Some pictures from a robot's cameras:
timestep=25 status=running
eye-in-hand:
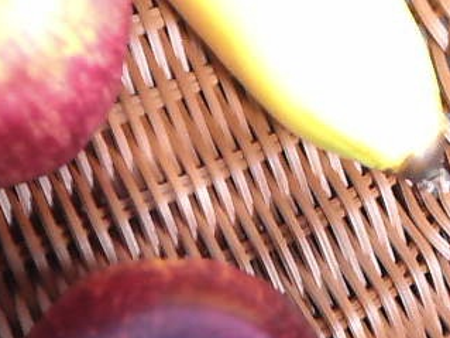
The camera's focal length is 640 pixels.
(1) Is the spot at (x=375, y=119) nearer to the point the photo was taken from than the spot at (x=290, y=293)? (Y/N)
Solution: Y
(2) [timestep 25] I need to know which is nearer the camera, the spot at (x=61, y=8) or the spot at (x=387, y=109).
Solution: spot at (x=61, y=8)
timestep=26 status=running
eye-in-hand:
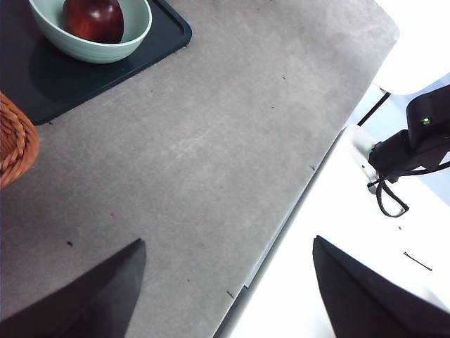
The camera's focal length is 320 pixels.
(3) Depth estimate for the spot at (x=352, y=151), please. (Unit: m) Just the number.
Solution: 0.518
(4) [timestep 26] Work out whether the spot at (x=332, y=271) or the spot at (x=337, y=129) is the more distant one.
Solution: spot at (x=337, y=129)
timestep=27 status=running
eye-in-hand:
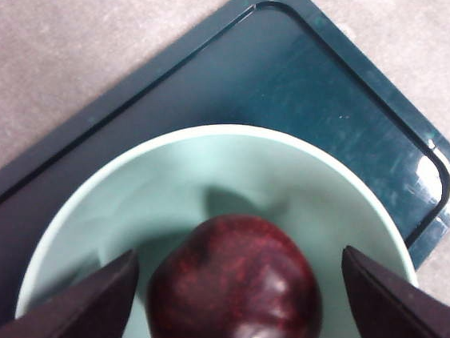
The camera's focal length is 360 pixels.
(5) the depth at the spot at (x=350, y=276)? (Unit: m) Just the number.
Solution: 0.111
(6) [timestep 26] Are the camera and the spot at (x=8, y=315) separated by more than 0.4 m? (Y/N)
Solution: N
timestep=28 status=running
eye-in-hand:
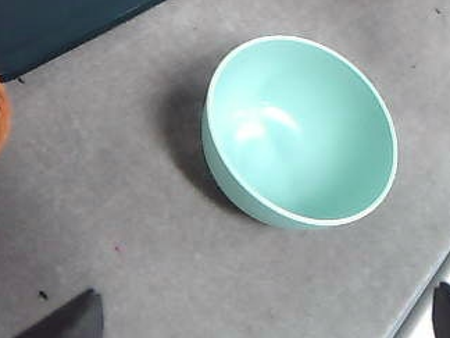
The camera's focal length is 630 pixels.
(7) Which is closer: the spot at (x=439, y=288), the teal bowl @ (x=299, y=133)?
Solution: spot at (x=439, y=288)
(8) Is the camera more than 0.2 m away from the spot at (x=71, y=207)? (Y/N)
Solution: Y
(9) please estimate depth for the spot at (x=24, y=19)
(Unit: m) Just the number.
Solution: 0.379
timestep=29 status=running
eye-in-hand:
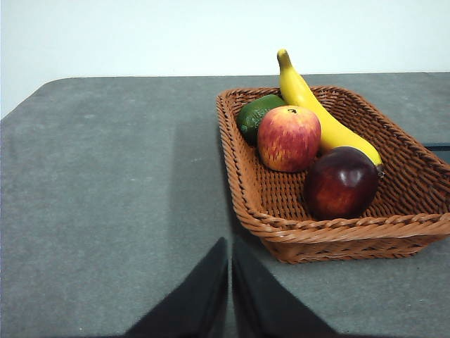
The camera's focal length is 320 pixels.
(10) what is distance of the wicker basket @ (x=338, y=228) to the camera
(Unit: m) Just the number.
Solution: 0.218
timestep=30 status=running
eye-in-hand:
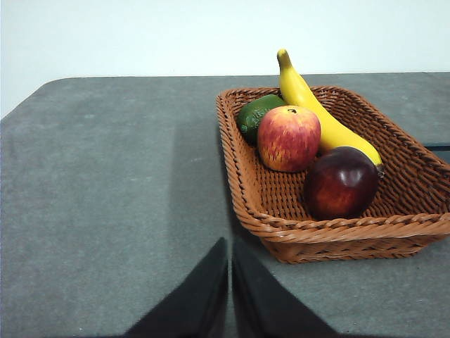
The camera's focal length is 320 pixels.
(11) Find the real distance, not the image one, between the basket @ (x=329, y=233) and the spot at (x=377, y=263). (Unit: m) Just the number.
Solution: 0.090
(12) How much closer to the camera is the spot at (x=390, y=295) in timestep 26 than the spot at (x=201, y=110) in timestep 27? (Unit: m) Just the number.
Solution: 0.103
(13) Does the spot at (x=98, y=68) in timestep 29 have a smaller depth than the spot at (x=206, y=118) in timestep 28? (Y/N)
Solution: N
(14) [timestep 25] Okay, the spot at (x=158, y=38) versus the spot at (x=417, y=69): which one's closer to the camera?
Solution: spot at (x=417, y=69)
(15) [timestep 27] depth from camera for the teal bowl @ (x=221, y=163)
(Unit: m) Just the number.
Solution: 0.142
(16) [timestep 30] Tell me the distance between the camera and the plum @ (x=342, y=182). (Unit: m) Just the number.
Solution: 0.266
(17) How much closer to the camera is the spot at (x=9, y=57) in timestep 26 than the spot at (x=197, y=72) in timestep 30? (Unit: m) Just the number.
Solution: 0.381
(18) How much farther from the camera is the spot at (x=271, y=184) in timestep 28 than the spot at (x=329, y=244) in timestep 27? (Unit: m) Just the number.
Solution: 0.254
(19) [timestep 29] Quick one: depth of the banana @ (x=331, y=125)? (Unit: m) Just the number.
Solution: 0.373
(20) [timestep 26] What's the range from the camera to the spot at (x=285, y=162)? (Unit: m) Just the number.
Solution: 0.440
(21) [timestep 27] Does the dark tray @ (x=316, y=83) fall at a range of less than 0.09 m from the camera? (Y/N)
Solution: N
